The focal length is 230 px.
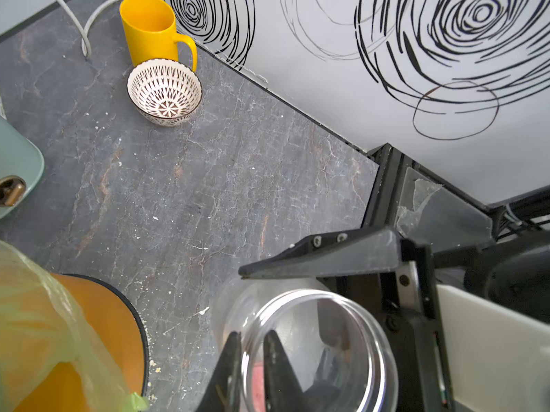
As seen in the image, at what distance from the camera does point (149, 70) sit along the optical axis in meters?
0.368

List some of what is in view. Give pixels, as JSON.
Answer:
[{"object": "open jar", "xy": [316, 291]}, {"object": "orange bucket", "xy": [102, 320]}]

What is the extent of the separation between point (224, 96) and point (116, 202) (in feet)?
0.912

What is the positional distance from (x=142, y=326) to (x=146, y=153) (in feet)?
0.823

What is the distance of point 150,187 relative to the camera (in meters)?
0.354

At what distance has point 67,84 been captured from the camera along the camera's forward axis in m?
0.364

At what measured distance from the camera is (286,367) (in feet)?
0.234

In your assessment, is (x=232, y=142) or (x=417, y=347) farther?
(x=232, y=142)

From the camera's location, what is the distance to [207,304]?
32.6 cm

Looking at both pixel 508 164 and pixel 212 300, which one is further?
pixel 508 164

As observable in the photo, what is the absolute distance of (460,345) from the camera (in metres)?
0.122

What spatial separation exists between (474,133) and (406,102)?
13.4cm

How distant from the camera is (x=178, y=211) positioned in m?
0.357

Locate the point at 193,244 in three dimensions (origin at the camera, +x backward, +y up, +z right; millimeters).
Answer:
(-347, -57, -129)

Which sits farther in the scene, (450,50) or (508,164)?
(508,164)

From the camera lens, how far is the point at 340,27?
42.0cm

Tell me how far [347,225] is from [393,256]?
33.9 cm

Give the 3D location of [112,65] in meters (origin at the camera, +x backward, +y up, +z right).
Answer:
(-0.403, 0.245, -0.304)
